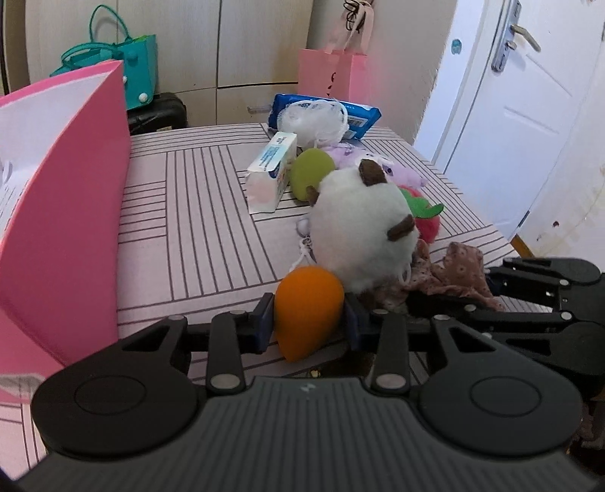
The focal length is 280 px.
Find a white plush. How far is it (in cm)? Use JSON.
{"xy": [351, 217], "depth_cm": 15.7}
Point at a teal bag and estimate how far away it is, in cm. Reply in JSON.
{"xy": [137, 53], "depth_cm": 54.1}
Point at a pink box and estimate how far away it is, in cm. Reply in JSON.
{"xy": [70, 202], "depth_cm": 9.9}
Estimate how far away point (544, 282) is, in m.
0.14
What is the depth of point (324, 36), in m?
0.84
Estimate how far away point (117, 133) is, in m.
0.20
